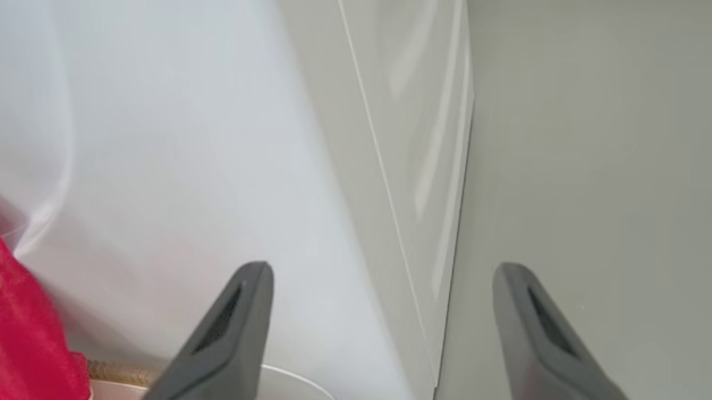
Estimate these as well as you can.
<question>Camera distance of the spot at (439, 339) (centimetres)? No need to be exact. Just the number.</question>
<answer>44</answer>
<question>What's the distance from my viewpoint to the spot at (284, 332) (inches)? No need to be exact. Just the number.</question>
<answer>12</answer>
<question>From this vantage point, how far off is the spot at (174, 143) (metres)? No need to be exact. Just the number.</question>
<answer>0.21</answer>
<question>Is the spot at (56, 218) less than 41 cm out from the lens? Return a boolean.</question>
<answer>true</answer>
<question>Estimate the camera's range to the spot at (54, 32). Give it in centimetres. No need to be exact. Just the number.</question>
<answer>19</answer>
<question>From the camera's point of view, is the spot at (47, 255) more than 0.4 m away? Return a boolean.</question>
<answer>false</answer>
